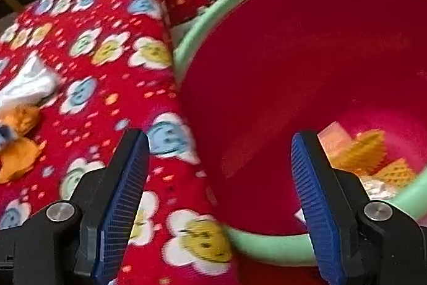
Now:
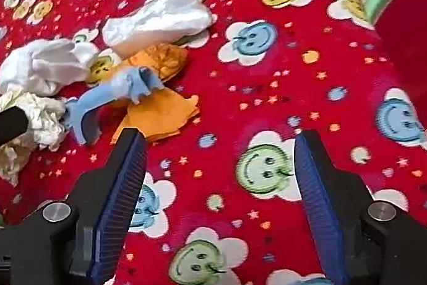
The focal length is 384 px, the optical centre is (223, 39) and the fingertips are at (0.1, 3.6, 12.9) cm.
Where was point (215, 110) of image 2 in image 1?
[54, 149]
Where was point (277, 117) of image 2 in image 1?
[86, 148]
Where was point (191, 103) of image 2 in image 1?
[40, 146]
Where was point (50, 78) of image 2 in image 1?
out of view
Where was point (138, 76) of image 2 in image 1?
out of view
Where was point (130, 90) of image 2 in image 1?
out of view
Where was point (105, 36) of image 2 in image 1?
out of view
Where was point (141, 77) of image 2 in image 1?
out of view
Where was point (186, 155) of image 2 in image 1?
[36, 183]
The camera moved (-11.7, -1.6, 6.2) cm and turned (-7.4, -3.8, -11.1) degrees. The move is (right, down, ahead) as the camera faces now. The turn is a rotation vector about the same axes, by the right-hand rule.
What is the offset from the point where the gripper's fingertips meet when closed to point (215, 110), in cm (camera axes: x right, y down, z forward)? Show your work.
Same point in image 1: (54, 149)
Lens distortion: too large to triangulate
Depth by eye ~ 21.5 cm
Right of the camera = (x - centre x) * depth / focal length = (215 - 223) * 21.5 / 384 = -0.4 cm
Down from the camera = (y - centre y) * depth / focal length = (110 - 39) * 21.5 / 384 = 4.0 cm
From the fingertips = (right, down, depth) - fingertips = (-0.4, 4.0, 21.5) - (0.1, 3.6, 12.9) = (-0.5, 0.4, 8.6) cm
Would the fingertips close on that exact spot? no
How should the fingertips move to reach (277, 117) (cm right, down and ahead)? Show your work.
Same point in image 1: (86, 148)
Lens distortion: too large to triangulate
Depth by eye ~ 19.7 cm
Right of the camera = (x - centre x) * depth / focal length = (277 - 223) * 19.7 / 384 = 2.8 cm
Down from the camera = (y - centre y) * depth / focal length = (117 - 39) * 19.7 / 384 = 4.0 cm
From the fingertips = (right, down, depth) - fingertips = (2.8, 4.0, 19.7) - (0.1, 3.6, 12.9) = (2.7, 0.4, 6.8) cm
Would the fingertips close on that exact spot? no
